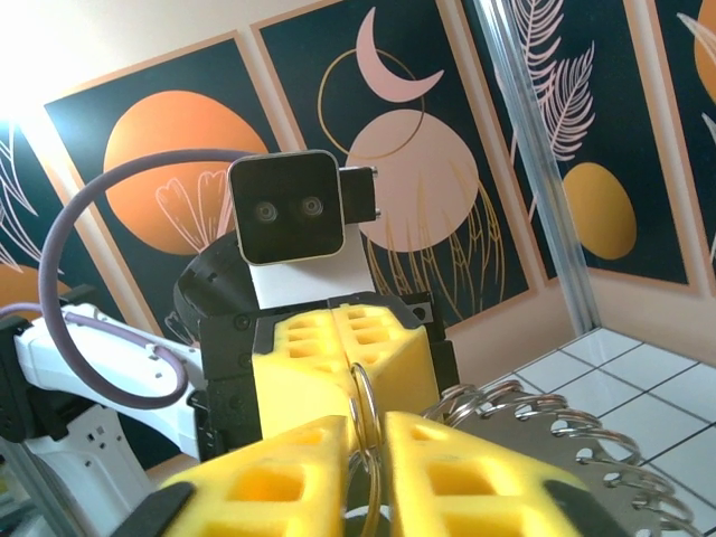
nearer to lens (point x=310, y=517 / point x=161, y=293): Point x=310, y=517.
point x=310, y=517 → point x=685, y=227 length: 29 inches.
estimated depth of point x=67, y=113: 26 inches.
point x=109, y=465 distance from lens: 16 inches.
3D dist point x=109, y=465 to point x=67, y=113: 21 inches.
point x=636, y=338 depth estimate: 31 inches.
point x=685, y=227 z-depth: 24 inches.
